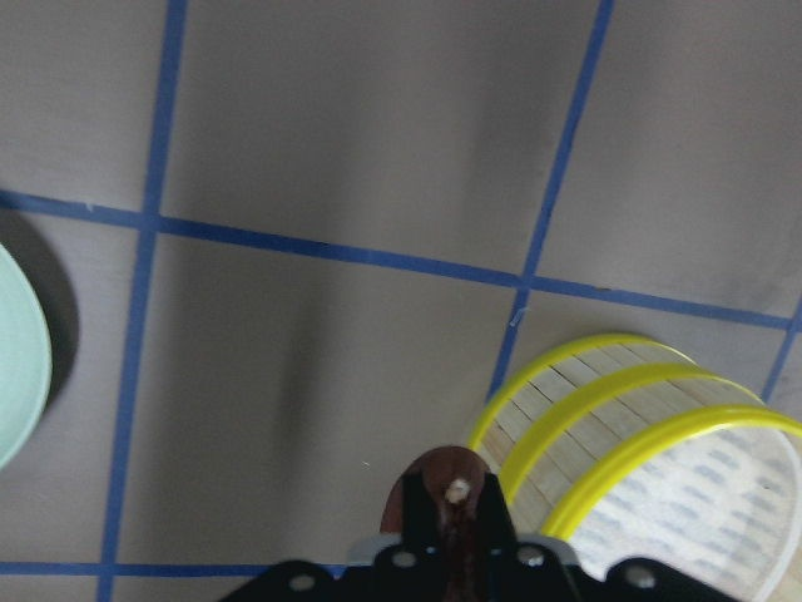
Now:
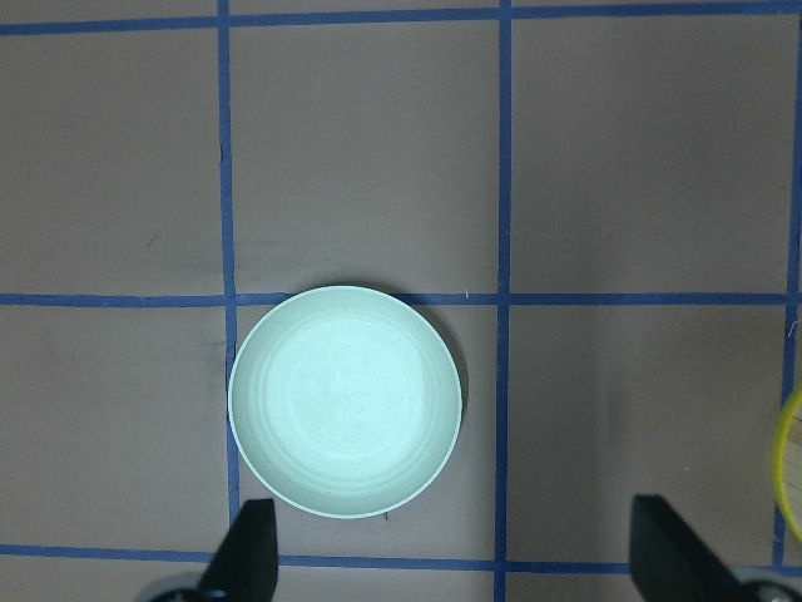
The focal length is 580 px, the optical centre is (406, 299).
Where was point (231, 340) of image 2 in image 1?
out of view
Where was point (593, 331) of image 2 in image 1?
[276, 286]
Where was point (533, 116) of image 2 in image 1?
out of view
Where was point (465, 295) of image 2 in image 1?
[86, 206]
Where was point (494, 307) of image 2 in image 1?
[133, 232]
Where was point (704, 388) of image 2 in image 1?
[405, 373]
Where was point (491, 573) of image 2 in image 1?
[99, 575]
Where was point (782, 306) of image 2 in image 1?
[512, 289]
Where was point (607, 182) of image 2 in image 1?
[327, 78]
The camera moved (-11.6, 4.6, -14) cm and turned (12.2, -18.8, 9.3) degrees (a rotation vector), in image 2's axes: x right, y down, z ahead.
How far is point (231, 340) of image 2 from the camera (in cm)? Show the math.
Same point in image 1: out of view, so can't triangulate
Estimated depth ≈ 52.1 cm
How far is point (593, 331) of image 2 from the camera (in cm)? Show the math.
Same point in image 1: (276, 286)
Lens distortion: small
Corrected for the turn = (276, 286) rotated by (-12.2, 18.8, -9.3) degrees = (478, 416)
Parallax in x = 478 - 593 = -115 px
Pixels from centre = 478 - 406 = 72 px
Depth = (focal length · move right - pixels from centre · move ahead) / parallax = (580 · (-11.6) - 72 · (-14)) / (-115) = (-6728 - (-1008)) / (-115) = -5720 / (-115) = 49.7 cm
